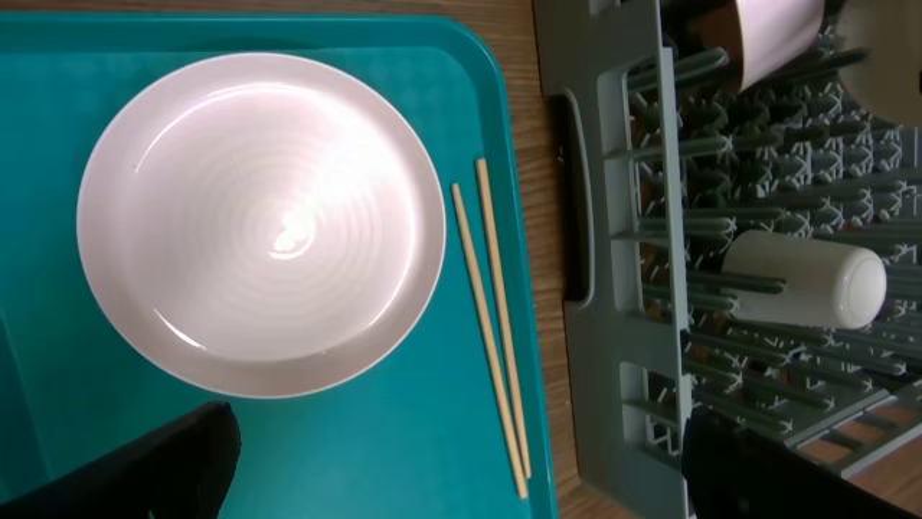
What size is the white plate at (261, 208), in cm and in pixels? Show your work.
Real size ≈ 18.0 cm
Edge pixels: (261, 54), (261, 397)
Apparent size = 397 − 54 = 343 px
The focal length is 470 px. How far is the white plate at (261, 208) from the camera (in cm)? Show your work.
Depth = focal length × real size ÷ apparent size = 470 × 18.0 ÷ 343 = 24.7 cm
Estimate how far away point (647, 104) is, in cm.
27.7
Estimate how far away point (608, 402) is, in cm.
33.5
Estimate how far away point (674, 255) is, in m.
0.27
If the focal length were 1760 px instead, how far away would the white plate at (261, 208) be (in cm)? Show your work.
Depth = focal length × real size ÷ apparent size = 1760 × 18.0 ÷ 343 = 92.4 cm
